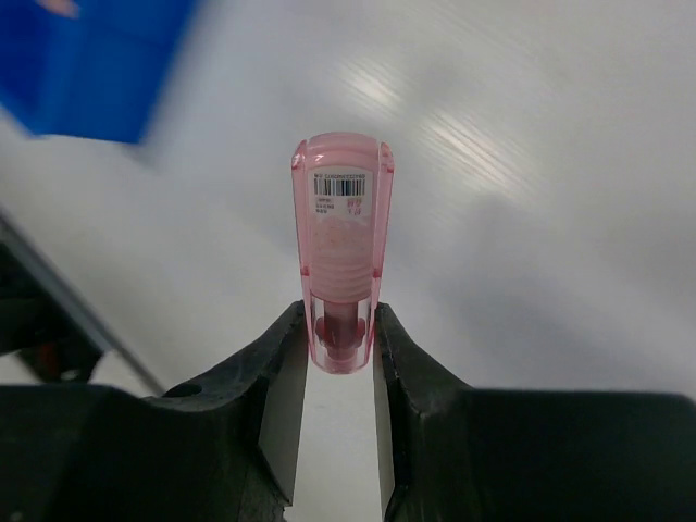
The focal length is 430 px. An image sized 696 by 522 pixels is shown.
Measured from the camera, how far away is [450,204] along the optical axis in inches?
9.92

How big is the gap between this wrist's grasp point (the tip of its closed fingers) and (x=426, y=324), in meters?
0.132

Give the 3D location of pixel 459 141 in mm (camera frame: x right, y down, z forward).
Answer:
(58, -66, 244)

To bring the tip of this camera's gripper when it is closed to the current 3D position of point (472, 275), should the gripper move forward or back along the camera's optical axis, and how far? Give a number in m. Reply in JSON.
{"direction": "forward", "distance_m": 0.104}

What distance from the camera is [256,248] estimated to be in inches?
12.33

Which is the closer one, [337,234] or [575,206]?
[337,234]

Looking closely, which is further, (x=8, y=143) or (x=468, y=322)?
(x=8, y=143)

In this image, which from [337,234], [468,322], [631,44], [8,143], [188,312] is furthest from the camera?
[8,143]

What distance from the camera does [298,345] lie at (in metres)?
0.119

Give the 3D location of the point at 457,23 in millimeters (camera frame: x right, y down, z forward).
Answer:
(55, -130, 235)

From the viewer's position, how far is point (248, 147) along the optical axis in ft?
0.991

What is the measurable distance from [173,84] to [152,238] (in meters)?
0.124

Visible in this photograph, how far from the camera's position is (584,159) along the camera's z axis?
0.724 feet

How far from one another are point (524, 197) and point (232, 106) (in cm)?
20.7

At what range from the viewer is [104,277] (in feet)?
1.269

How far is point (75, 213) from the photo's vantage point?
38.9 centimetres

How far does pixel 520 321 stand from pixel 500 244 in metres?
0.046

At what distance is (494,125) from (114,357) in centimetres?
38.4

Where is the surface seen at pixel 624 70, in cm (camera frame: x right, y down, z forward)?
(13.2, -9.2, 20.8)

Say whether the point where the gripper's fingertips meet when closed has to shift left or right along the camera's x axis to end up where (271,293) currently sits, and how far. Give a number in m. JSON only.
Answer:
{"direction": "left", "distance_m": 0.058}

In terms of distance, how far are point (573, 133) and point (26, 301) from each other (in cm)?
50.9

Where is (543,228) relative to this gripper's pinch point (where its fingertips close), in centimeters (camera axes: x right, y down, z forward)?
(10.8, -3.5, 8.5)

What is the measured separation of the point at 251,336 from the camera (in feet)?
1.080

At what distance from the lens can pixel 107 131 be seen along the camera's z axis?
13.45 inches

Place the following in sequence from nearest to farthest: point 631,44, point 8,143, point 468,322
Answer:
point 631,44 < point 468,322 < point 8,143

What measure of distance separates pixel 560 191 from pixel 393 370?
0.183 metres

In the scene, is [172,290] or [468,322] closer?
[468,322]
